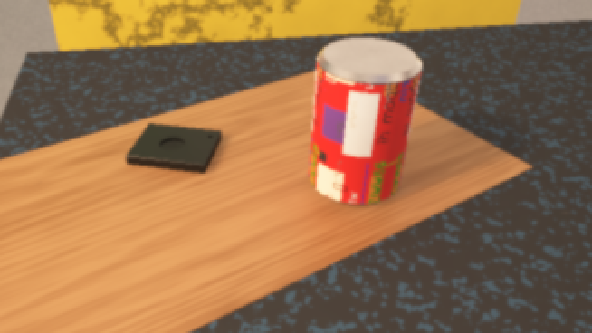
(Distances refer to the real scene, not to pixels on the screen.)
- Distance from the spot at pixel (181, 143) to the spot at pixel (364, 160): 17 cm
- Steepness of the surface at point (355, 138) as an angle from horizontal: 90°
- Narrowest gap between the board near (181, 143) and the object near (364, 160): 9 cm
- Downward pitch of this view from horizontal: 34°
